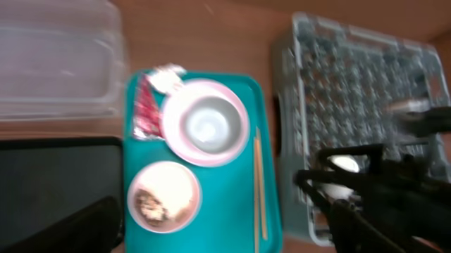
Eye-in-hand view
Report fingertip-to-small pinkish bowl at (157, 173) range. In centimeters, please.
about 35.1 cm
